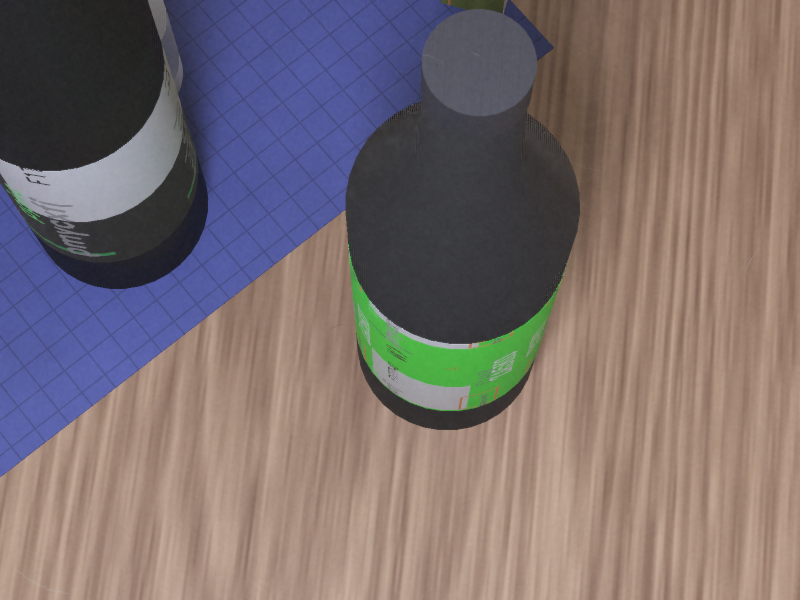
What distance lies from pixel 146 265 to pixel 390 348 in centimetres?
14.5

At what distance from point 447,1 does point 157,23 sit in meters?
0.142

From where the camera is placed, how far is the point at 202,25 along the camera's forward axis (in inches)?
30.71

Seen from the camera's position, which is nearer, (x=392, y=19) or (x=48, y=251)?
(x=48, y=251)

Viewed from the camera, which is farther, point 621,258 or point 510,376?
point 621,258

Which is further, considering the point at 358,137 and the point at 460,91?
the point at 358,137

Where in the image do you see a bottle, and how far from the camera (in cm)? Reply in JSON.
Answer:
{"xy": [459, 230], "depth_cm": 52.1}

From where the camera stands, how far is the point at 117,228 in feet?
2.204

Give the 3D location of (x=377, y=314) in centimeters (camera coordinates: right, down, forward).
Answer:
(-0.8, 0.5, 59.7)

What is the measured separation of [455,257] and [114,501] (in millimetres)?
255

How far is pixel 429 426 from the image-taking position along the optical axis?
0.728 metres

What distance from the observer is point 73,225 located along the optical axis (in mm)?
662

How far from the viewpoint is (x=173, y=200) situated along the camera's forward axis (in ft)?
2.254

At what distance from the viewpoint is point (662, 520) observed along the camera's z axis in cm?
72.2

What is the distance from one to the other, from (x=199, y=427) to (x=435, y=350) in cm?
16.8

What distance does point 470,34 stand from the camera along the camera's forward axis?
1.490 feet

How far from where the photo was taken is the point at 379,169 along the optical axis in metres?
0.539

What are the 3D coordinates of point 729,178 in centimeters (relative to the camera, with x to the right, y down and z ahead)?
(14.4, -5.3, 76.2)
